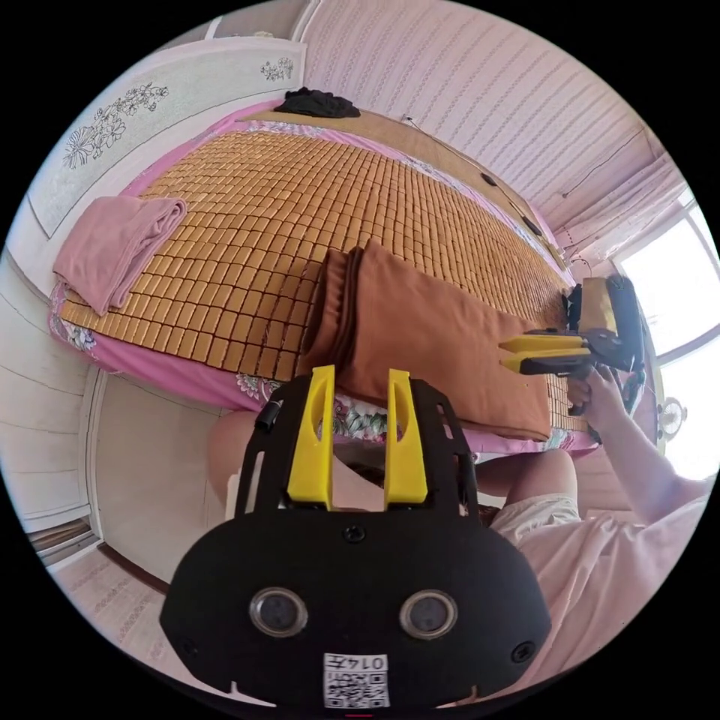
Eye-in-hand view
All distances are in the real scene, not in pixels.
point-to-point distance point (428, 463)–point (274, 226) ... 46.9 centimeters
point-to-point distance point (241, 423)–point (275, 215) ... 41.1 centimeters
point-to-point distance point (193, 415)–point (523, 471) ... 121.5 centimeters
